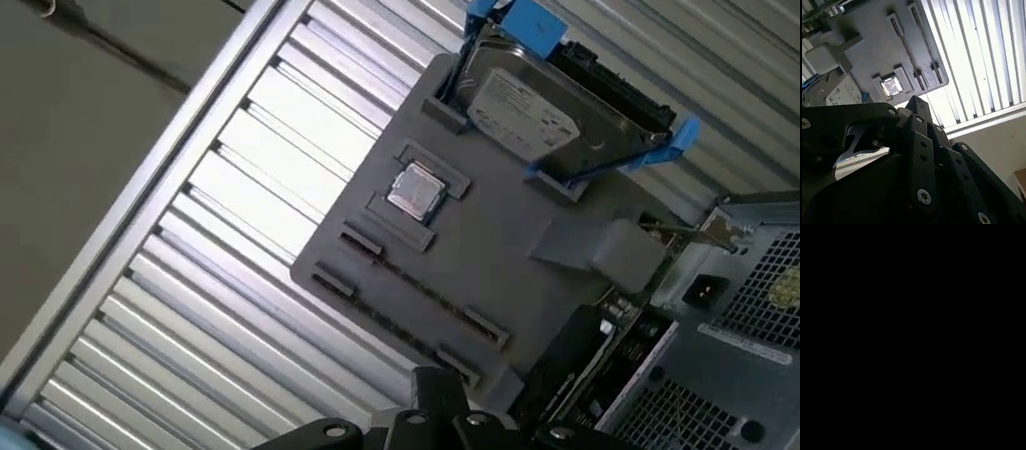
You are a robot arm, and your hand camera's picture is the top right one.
> the spot at pixel (x=948, y=27) or the spot at pixel (x=985, y=108) nearer to camera
The spot at pixel (x=948, y=27).
> Could you estimate how far the fixture at (x=917, y=61) is from the camera?
0.342 m.
> Based on this photo, what's the distance between the spot at pixel (x=831, y=40) and the fixture at (x=917, y=61)?
0.158 m.
